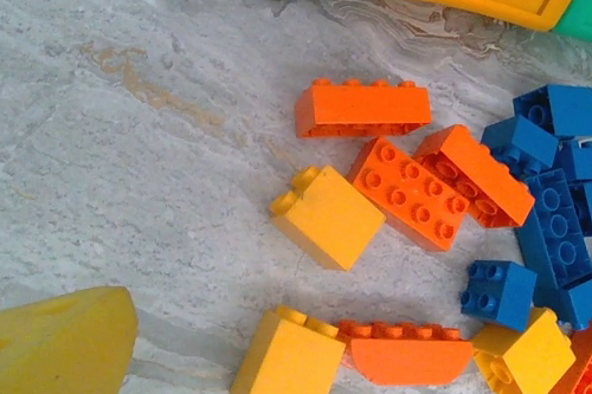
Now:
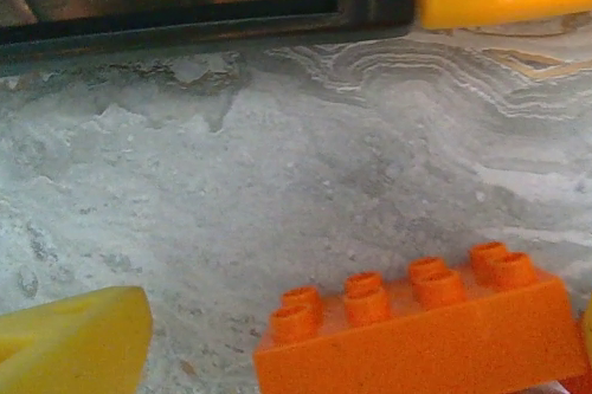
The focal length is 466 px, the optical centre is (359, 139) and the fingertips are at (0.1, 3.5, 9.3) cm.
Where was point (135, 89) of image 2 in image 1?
out of view
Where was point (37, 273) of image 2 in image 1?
[173, 58]
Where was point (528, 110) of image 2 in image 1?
[412, 48]
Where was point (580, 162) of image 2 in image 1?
[430, 75]
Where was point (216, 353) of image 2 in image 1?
[260, 118]
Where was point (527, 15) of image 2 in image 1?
out of view
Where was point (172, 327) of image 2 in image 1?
[241, 101]
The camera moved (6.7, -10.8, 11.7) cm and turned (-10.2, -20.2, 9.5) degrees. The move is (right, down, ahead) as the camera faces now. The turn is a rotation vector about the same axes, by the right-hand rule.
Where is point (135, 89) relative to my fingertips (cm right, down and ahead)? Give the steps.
In image 1: out of view, so can't triangulate
Estimated depth: about 12.4 cm
Right of the camera = (x - centre x) * depth / focal length = (135 - 359) * 12.4 / 466 = -6.0 cm
Down from the camera = (y - centre y) * depth / focal length = (89 - 139) * 12.4 / 466 = -1.3 cm
Offset = (right, down, depth) - fingertips = (-6.0, -1.3, 12.4) - (0.1, 3.5, 9.3) = (-6.1, -4.8, 3.1) cm
Would closing now pinch that exact spot? no
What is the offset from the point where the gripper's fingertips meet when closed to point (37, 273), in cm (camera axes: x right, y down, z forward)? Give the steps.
In image 1: (173, 58)
Lens distortion: small
Corrected for the turn = (173, 58) rotated by (10.2, 20.2, -9.5) degrees = (325, -4)
Shift in x = 325 - 37 = 288 px
Pixels from centre = 325 - 359 = -34 px
Depth = (focal length * move right - pixels from centre * move ahead) / shift = (466 * 6.7 - (-34) * 11.7) / 288 = (3122.2 - (-397.8)) / 288 = 3520 / 288 = 12.2 cm
Right of the camera: about -8.6 cm
Down from the camera: about 3.6 cm
Offset = (right, down, depth) - fingertips = (-8.6, 3.6, 12.2) - (0.1, 3.5, 9.3) = (-8.7, 0.1, 2.9) cm
Would closing now pinch that exact spot? no
